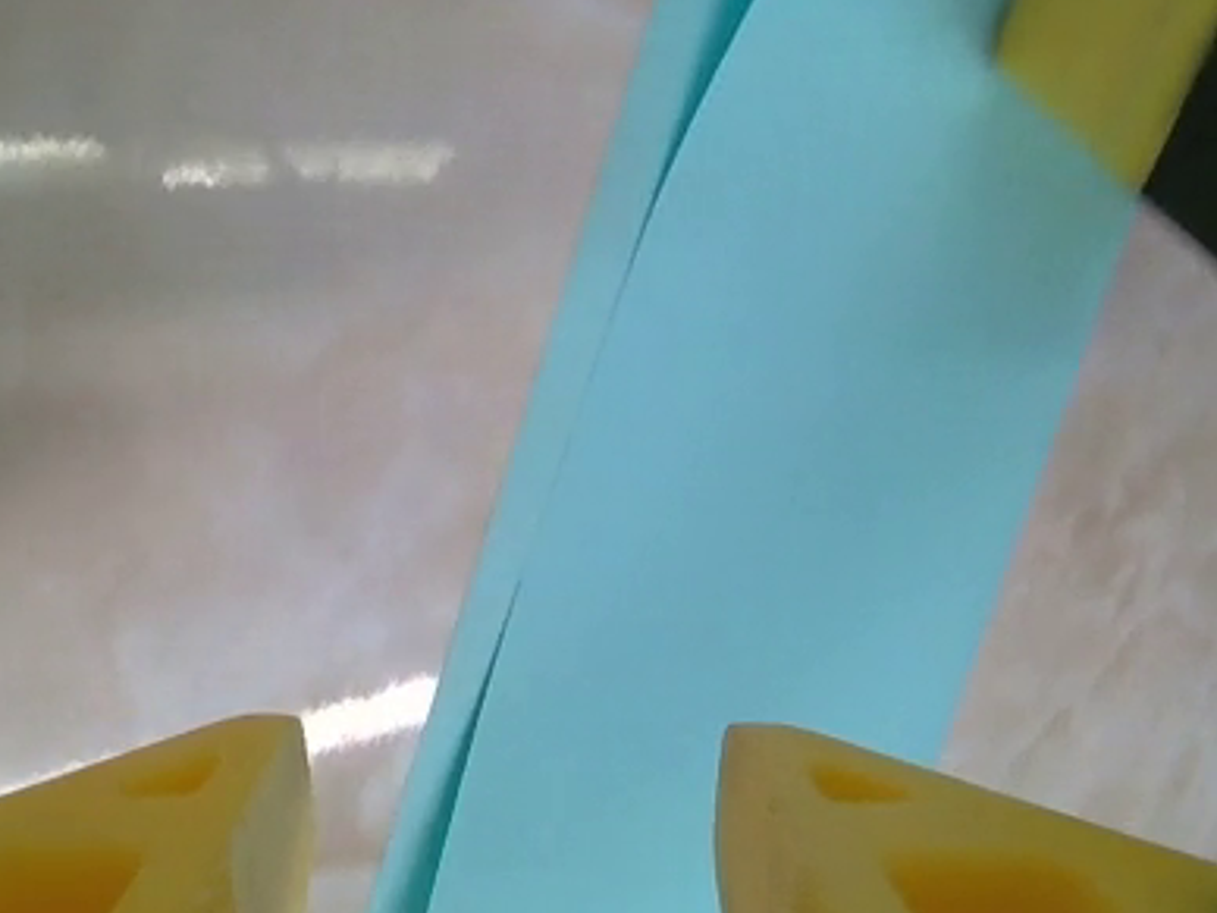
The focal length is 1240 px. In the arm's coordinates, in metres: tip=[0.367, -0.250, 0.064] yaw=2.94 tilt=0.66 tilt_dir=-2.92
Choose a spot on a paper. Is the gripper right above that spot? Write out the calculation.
Paper: at (842, 418)
Where the gripper would land: (265, 583)
Offset right in the picture: about 0.086 m
Offset up in the picture: about 0.005 m
Picture right, in the arm's axes = (cos(yaw), sin(yaw)) = (cos(2.94), sin(2.94)) = (-0.980, 0.200)
Picture up, in the arm's axes = (-sin(yaw), cos(yaw)) = (-0.200, -0.980)
Move = offset right * picture right + offset up * picture up = 0.086 * (-0.980, 0.200) + 0.005 * (-0.200, -0.980) = (-0.085, 0.012) m
Goal = tip + move = (0.367, -0.250) + (-0.085, 0.012) = (0.282, -0.238) m
Distance to move = sqrt((-0.085)^2 + 0.012^2) = 0.086 m
Lined up (within 0.02 m)? 0.086 >= 0.02, so no
